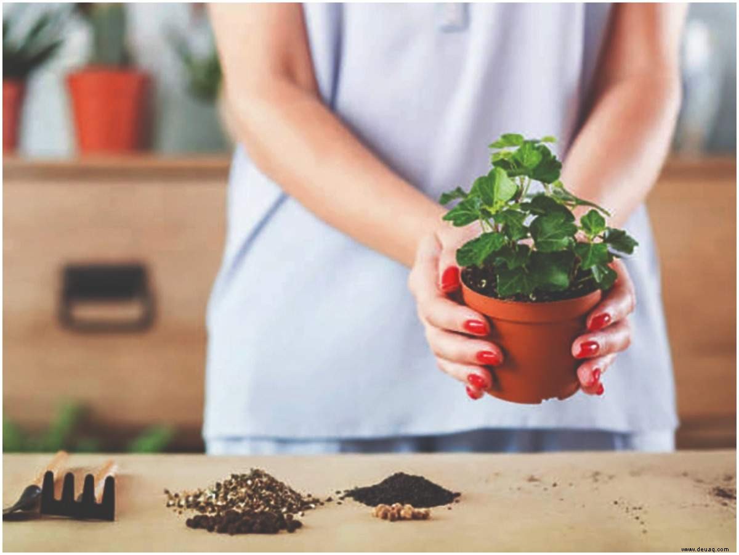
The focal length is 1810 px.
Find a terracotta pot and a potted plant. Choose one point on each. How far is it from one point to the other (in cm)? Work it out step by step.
Terracotta pot: pixel (534, 344), depth ≈ 153.5 cm
Potted plant: pixel (533, 266), depth ≈ 149.2 cm
Gap in the image plane ≈ 6.6 cm
Depth gap = 153.5 − 149.2 = 4.3 cm
Straight-line distance = √(gap in the image plane² + depth gap²) = √(6.6² + 4.3²) = 7.9 cm
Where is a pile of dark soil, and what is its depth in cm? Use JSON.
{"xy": [404, 491], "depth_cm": 160.9}
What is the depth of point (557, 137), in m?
1.937
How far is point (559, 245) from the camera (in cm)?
148.6
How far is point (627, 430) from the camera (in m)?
1.926
